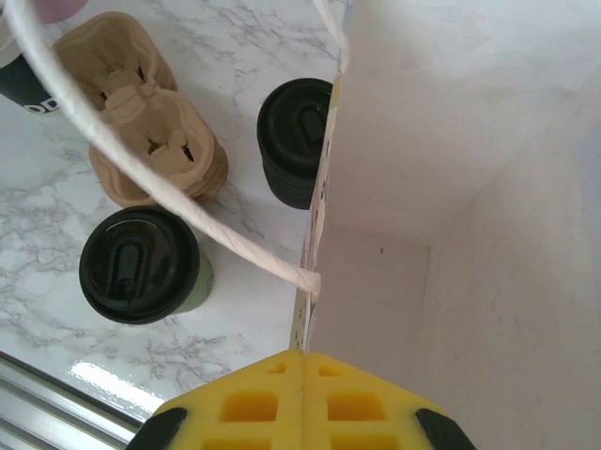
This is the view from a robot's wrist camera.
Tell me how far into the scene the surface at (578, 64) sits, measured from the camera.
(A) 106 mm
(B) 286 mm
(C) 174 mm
C

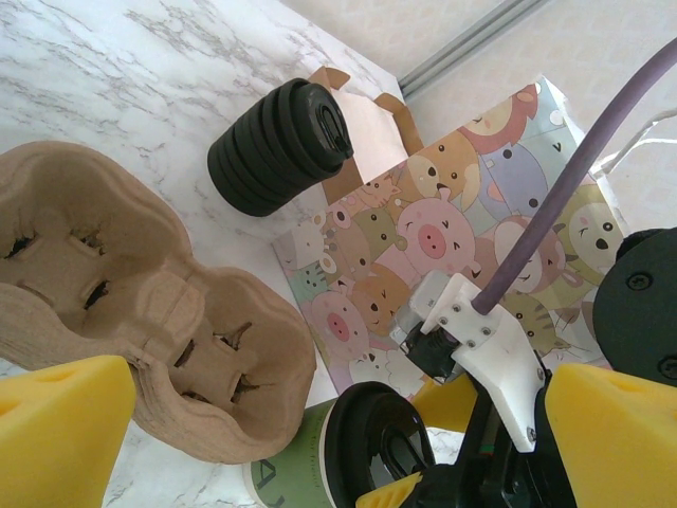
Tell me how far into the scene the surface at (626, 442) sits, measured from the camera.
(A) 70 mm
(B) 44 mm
A

